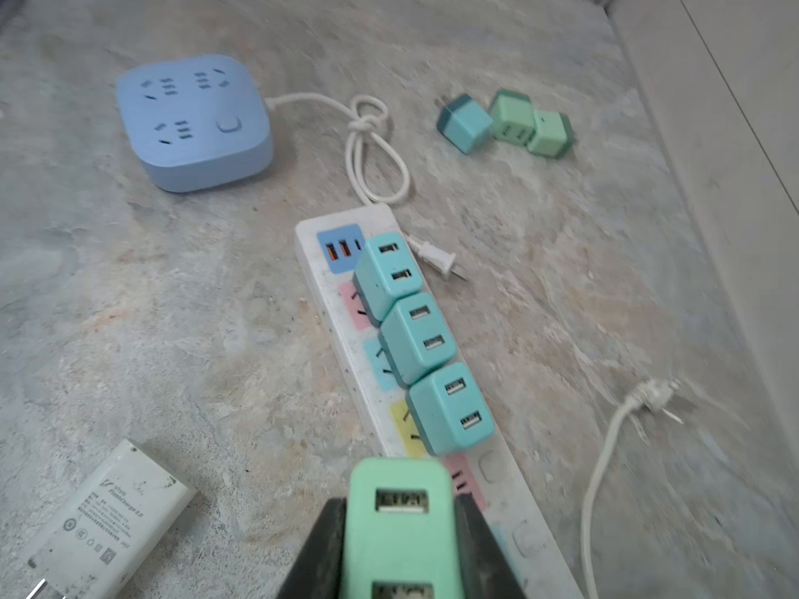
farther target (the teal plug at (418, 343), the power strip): the power strip
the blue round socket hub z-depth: 28.4 cm
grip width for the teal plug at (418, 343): 4.2 cm
